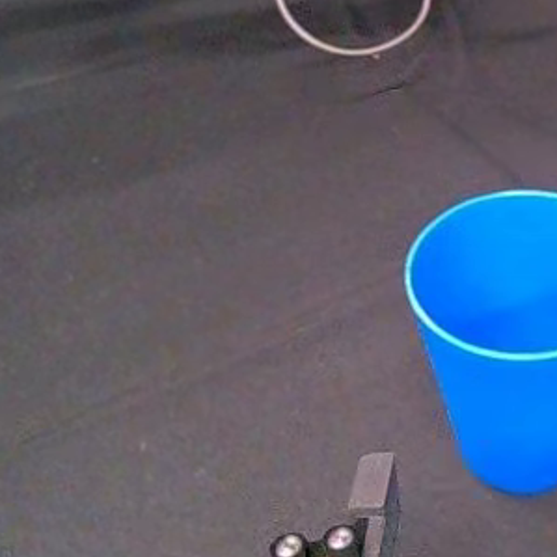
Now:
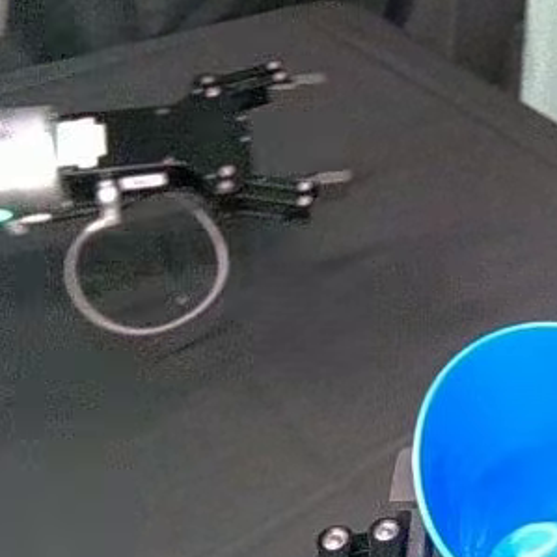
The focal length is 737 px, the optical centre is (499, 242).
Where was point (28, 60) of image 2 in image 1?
out of view
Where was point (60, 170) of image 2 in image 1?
out of view
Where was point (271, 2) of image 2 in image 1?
out of view
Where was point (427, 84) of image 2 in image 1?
out of view
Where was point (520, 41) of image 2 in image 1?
out of view
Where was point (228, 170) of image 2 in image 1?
out of view
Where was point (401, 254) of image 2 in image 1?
out of view
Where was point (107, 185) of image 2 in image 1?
out of view
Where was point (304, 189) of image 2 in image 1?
out of view
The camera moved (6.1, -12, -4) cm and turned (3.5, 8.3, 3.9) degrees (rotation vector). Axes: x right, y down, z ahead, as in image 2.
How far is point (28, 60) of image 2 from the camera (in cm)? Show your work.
Same point in image 1: out of view, so can't triangulate
Depth ≈ 74.7 cm
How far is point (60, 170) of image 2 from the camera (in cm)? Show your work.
Same point in image 1: out of view, so can't triangulate
Depth ≈ 37.8 cm
